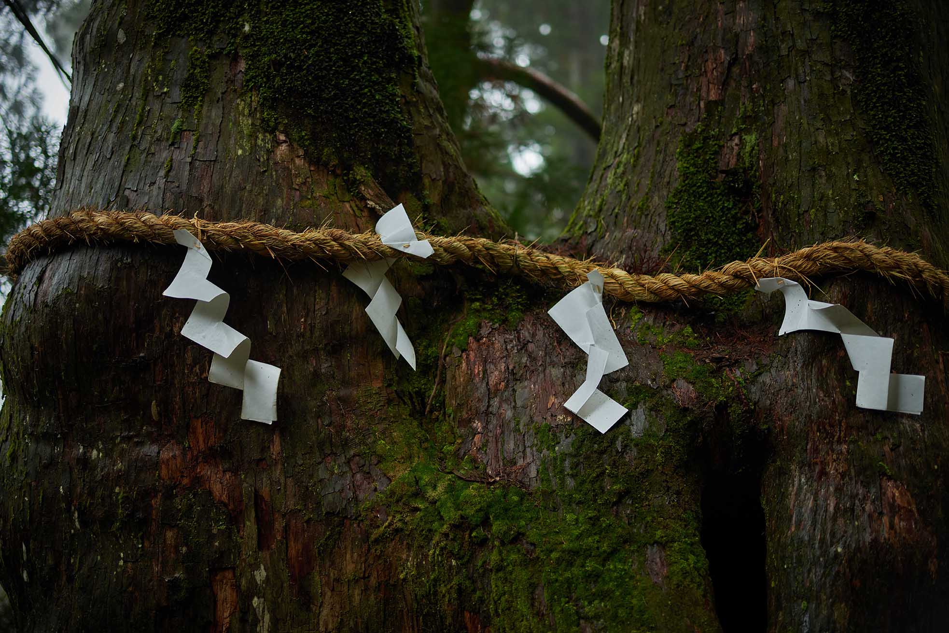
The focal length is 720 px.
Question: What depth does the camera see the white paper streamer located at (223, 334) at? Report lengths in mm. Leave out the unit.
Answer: 945

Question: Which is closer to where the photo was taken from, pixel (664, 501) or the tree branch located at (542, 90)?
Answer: pixel (664, 501)

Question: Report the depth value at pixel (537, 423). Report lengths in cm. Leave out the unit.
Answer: 97.5

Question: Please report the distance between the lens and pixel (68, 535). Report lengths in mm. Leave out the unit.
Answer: 929

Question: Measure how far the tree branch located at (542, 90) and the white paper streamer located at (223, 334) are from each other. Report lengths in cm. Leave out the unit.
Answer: 207.9

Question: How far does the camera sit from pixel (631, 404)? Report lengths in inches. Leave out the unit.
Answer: 38.4

